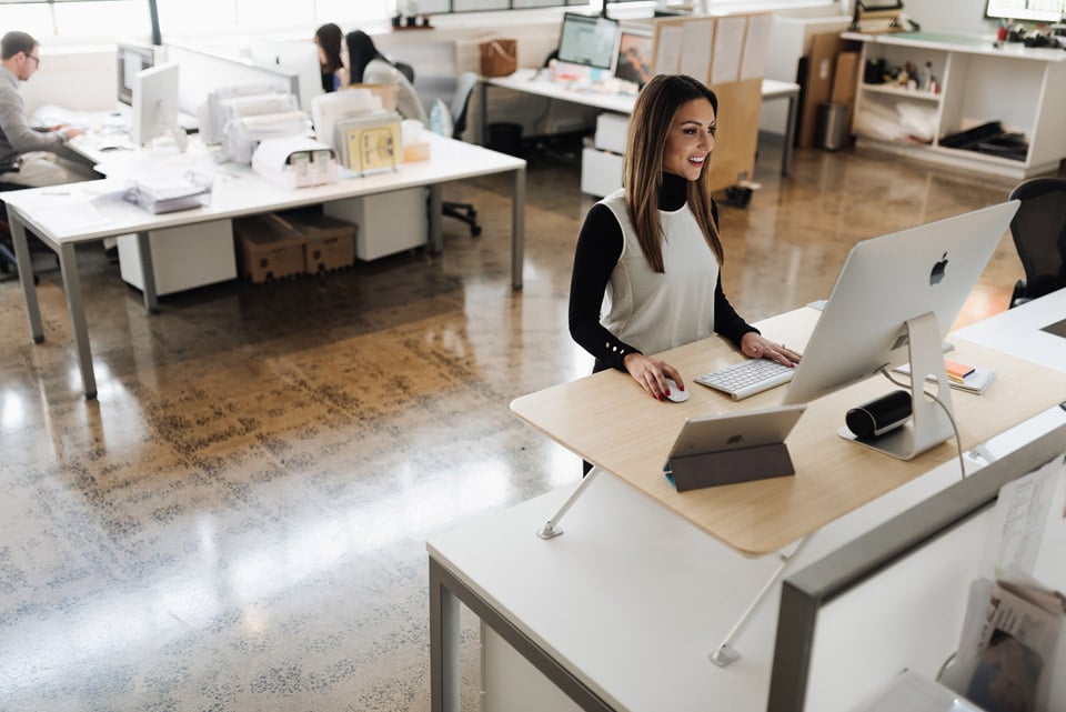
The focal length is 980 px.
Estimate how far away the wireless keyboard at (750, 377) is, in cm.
224.8
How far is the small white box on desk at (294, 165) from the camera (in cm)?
457.8
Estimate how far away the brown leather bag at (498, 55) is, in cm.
765.6
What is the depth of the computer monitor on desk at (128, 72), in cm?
550.4
